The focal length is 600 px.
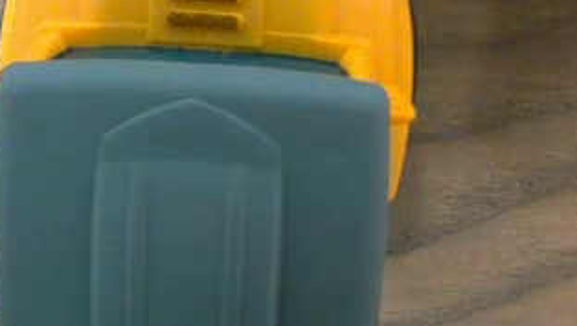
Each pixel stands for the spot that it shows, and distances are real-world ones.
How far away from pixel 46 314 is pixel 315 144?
3.2cm

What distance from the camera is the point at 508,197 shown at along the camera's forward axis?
13.2 centimetres

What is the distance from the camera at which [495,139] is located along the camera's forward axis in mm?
127

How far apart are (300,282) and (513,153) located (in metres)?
0.083

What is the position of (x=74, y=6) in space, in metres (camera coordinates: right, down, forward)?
(-0.026, -0.019, 0.070)

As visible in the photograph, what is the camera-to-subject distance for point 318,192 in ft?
0.196

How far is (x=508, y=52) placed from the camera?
4.79 inches

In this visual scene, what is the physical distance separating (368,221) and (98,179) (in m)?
0.027

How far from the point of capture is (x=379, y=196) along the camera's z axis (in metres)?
0.062

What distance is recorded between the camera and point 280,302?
6.0cm

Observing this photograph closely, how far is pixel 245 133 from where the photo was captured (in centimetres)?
5.7

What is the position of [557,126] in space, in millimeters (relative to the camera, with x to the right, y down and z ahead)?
(55, -7, 127)

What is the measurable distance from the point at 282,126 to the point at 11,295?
0.106 feet

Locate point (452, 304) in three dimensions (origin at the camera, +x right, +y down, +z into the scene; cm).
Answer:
(3.8, 3.3, 13.9)

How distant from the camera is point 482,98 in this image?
0.408ft

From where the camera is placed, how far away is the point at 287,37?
7.2cm

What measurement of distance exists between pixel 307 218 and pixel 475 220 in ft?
0.272

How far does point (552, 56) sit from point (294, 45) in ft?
0.235
